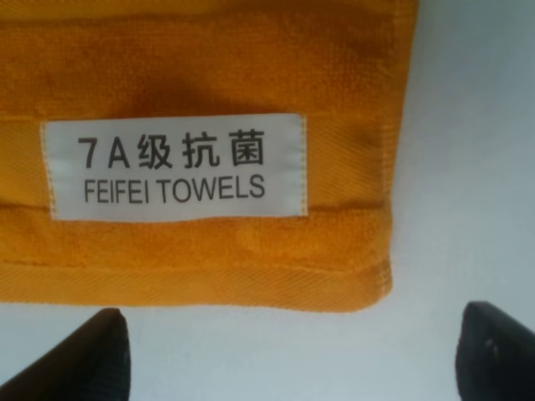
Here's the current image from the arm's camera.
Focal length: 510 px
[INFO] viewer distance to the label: 14.8 cm
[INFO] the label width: 3.0 cm
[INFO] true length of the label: 8.0 cm
